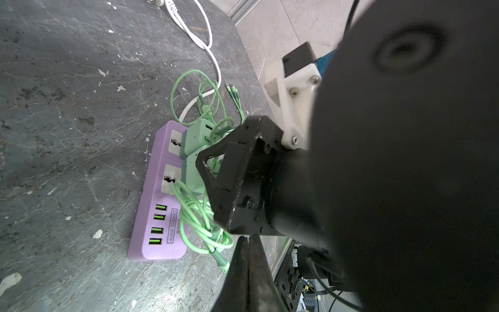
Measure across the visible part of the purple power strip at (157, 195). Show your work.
Real size ≈ 15.0 cm
Opposite edges: (157, 131), (157, 259)
Apparent size = 259 - 131 = 128 px
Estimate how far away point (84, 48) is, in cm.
21.7
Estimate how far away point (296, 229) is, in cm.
9.9
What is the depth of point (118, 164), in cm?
20.1
